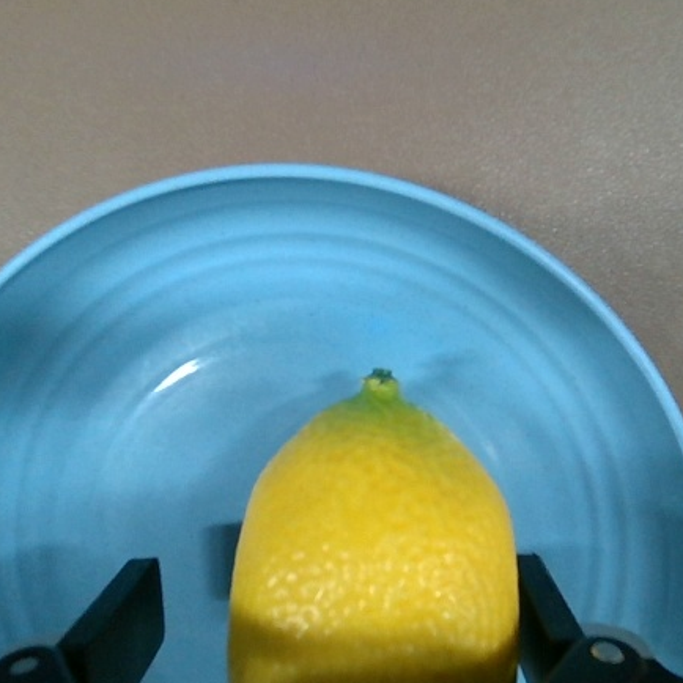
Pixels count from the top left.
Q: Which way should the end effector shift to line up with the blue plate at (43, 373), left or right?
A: left
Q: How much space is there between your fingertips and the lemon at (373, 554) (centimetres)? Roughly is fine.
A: 7
